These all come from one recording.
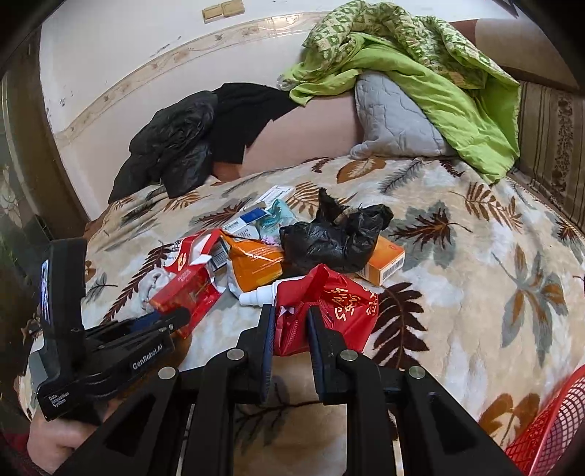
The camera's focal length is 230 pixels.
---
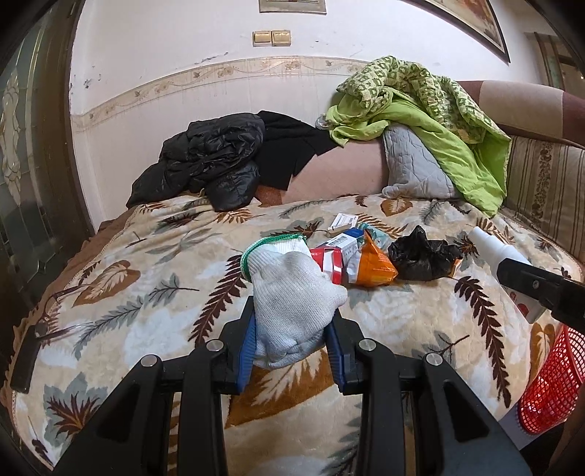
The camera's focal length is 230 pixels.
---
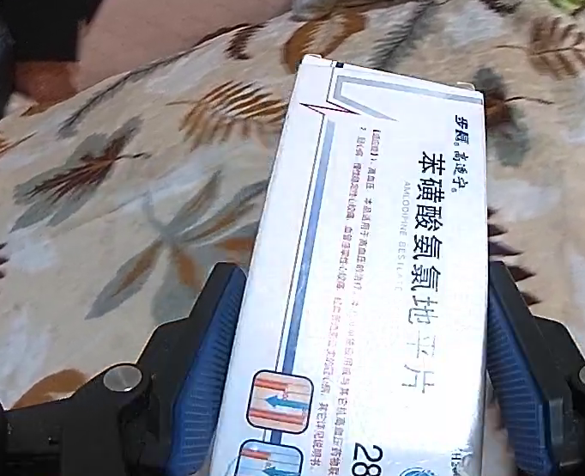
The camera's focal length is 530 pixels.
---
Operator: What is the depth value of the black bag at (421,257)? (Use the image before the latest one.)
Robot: ~29.5 cm.
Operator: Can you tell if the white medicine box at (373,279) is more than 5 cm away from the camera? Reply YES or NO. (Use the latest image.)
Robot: YES.
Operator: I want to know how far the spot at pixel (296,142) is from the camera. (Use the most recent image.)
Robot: ~12.4 cm.
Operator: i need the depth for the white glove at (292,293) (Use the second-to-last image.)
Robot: ~9.9 cm.
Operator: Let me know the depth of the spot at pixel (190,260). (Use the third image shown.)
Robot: ~37.1 cm.
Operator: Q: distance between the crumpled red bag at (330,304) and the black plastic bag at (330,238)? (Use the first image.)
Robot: ~9.0 cm.
